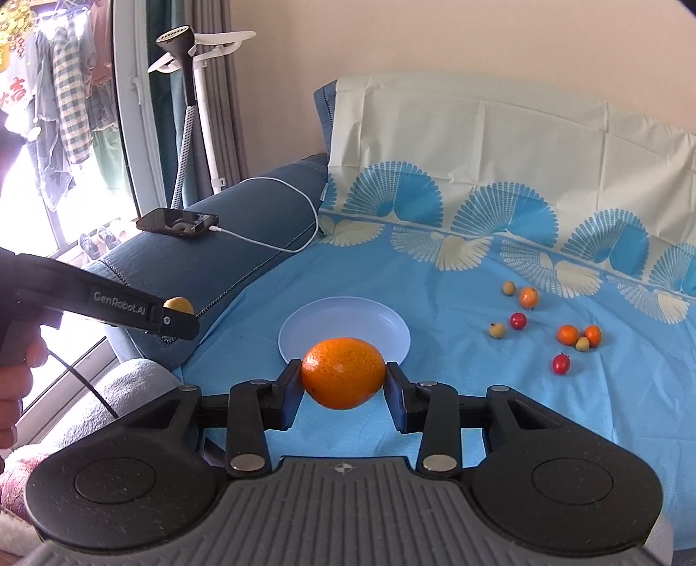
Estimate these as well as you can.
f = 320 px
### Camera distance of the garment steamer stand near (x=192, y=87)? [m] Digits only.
0.74

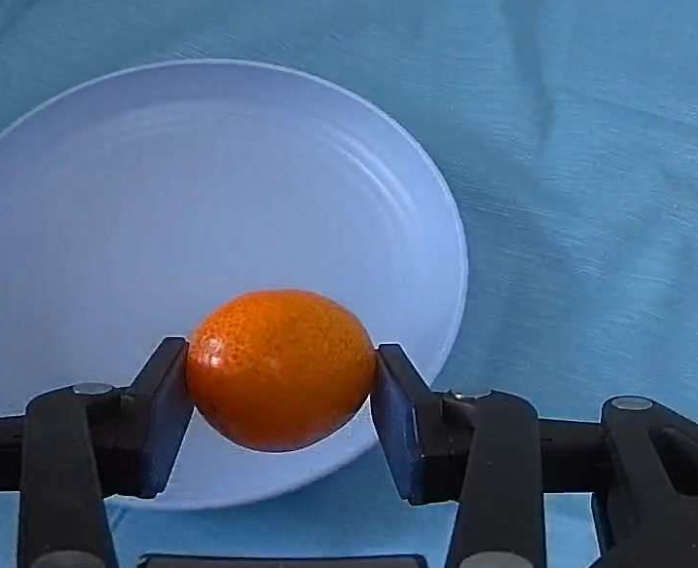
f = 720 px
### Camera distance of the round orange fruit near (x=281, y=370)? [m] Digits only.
0.13

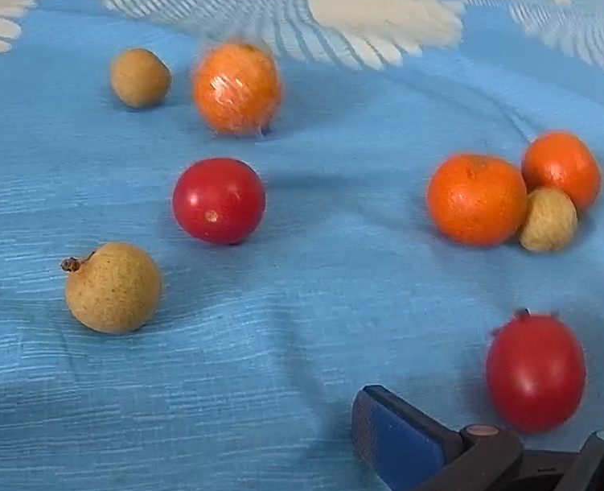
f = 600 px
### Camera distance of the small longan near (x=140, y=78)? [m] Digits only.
0.25

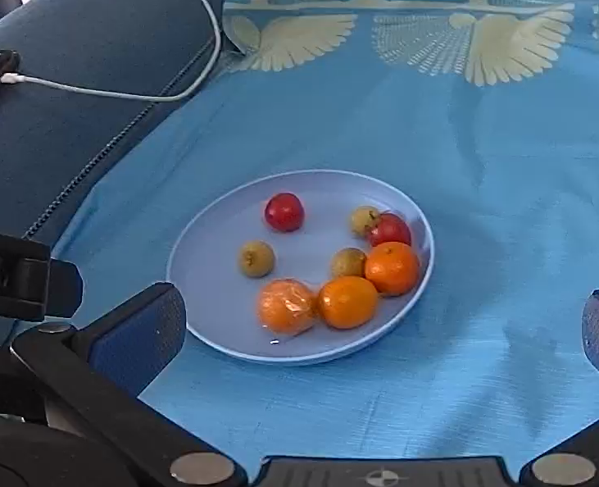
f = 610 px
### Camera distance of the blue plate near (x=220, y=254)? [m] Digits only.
0.48

